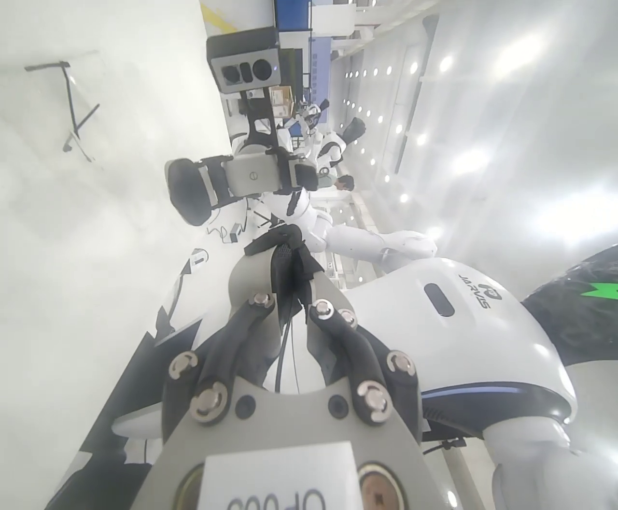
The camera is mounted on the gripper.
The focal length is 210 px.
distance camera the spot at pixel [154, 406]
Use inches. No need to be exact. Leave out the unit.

18

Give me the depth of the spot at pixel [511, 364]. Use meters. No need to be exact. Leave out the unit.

0.30

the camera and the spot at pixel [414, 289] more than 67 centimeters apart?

Nope.

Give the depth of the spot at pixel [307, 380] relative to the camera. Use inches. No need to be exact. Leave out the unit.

14

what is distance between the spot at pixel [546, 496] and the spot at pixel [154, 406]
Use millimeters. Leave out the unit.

632

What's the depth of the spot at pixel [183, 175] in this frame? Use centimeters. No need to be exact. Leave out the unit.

18

